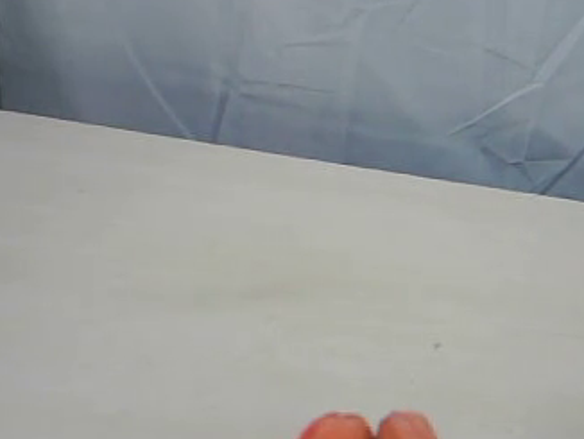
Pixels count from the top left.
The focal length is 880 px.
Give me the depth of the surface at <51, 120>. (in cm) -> 68.9 centimetres.
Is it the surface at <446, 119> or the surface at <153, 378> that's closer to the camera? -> The surface at <153, 378>.
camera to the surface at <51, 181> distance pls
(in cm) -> 60.1 centimetres.
